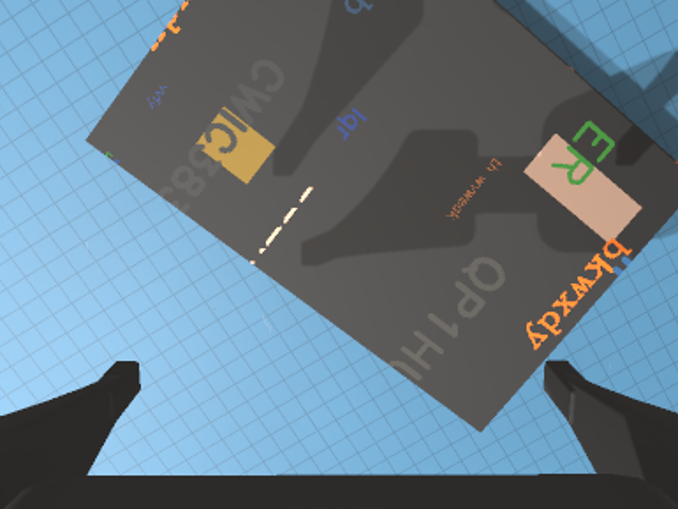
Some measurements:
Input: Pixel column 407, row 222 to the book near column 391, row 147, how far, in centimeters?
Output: 2.8
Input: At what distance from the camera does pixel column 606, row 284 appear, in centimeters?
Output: 22.1
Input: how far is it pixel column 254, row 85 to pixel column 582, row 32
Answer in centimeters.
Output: 12.2
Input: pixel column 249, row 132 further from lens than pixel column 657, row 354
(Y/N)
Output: N
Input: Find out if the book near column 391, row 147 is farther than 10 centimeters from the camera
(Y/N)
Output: Y
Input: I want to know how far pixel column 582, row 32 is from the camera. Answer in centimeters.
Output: 21.6
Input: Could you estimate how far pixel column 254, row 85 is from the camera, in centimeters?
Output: 20.1
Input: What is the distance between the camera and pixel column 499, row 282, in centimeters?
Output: 21.9
